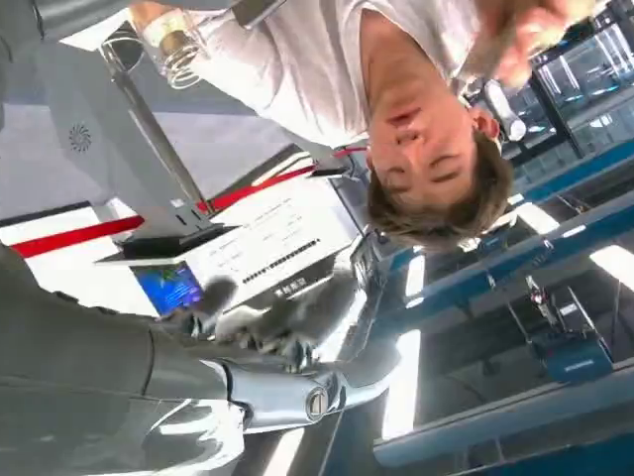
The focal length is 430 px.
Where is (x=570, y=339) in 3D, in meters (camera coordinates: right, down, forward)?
(1.187, 0.479, 2.087)

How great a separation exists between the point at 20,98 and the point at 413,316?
3455mm

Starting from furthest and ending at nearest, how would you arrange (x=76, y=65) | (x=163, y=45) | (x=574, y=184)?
1. (x=574, y=184)
2. (x=76, y=65)
3. (x=163, y=45)

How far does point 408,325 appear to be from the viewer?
4.126 m

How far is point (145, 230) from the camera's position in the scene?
1.484m

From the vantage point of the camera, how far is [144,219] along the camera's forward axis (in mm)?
1474

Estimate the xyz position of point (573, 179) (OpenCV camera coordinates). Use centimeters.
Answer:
(301.5, -68.5, 526.0)

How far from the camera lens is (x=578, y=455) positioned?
2.016 metres

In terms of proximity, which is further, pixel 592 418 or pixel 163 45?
pixel 592 418

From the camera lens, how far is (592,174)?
5.202 metres

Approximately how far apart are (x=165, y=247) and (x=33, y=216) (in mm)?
2611

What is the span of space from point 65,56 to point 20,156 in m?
1.326

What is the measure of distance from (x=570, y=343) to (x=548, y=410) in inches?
17.59

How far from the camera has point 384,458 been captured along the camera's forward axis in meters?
2.629

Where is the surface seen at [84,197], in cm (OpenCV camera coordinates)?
(-206.7, -35.8, 366.3)

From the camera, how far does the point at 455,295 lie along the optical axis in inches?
155.72

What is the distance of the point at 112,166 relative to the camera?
1.427m

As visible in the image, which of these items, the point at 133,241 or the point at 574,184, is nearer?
the point at 133,241

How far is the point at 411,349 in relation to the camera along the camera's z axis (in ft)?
12.409

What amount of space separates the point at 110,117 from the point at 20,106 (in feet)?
2.863

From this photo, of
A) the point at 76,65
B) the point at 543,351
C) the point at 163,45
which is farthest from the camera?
the point at 543,351

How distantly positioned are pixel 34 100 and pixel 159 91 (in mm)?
826

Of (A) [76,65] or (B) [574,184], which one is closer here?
(A) [76,65]
